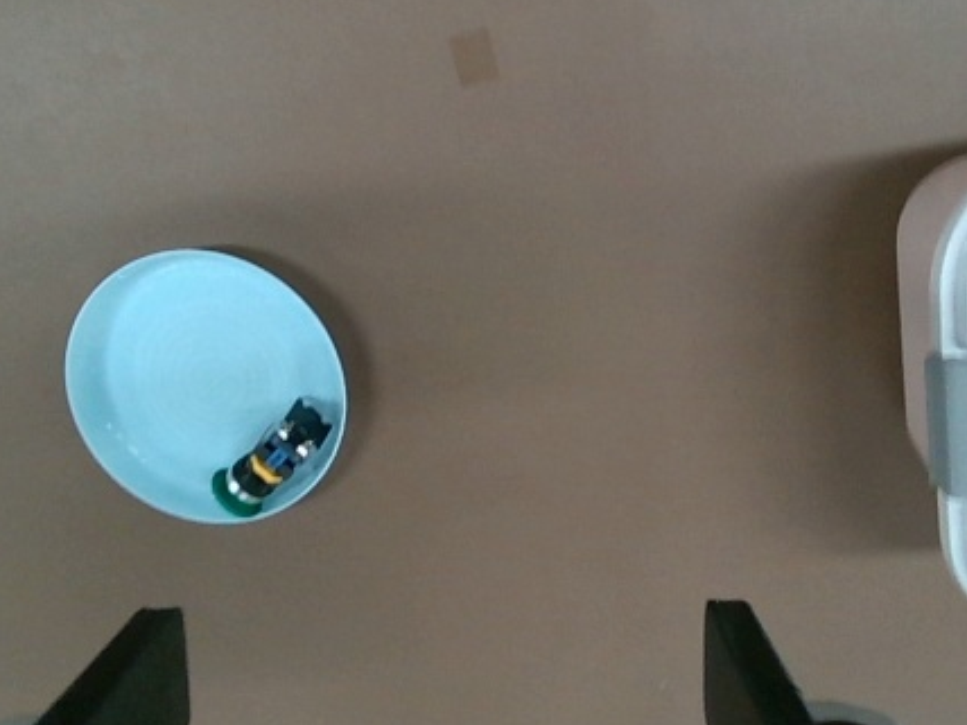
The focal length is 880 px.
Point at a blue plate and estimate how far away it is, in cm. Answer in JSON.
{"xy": [195, 346], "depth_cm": 56.5}
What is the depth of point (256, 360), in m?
0.56
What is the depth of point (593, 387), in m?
0.55
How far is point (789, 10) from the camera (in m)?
0.48
